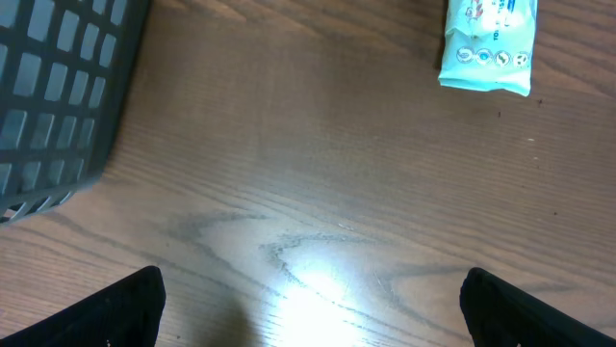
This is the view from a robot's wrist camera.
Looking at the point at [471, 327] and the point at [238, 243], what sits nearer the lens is the point at [471, 327].
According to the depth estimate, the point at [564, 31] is 29 centimetres from the camera.
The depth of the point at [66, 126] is 24 centimetres.
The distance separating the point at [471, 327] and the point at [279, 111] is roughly 25 centimetres.
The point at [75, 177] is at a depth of 27 centimetres.
